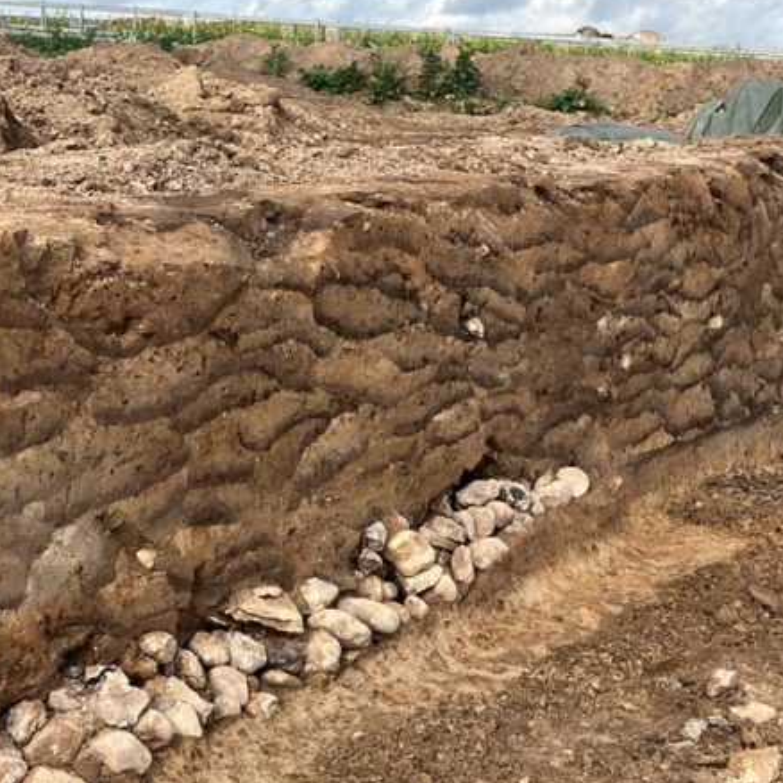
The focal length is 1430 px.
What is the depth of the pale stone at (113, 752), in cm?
287.1
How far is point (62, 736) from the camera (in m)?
2.840
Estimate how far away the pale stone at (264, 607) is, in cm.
332.2
